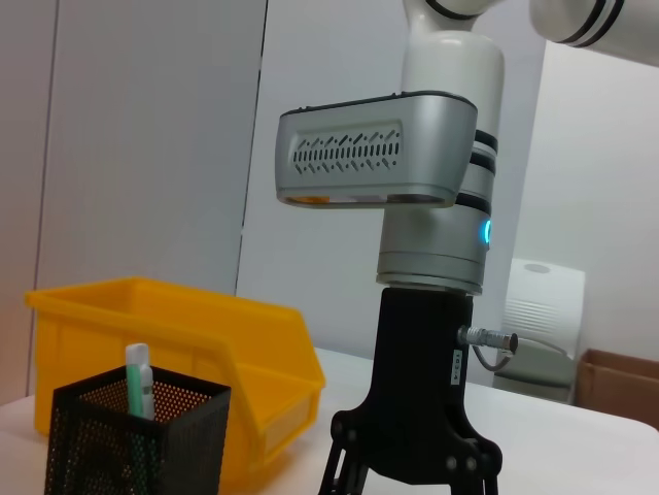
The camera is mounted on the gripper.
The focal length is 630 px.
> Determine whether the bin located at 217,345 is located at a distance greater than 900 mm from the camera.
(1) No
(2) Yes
1
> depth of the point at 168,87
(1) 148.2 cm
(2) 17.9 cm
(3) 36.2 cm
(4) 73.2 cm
4
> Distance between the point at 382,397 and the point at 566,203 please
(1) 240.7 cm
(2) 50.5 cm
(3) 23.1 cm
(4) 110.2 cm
1
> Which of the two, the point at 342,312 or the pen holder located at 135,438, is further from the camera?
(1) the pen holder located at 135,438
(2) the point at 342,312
2
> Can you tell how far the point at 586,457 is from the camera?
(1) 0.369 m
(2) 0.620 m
2
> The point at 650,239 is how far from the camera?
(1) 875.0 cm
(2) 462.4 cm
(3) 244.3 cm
3
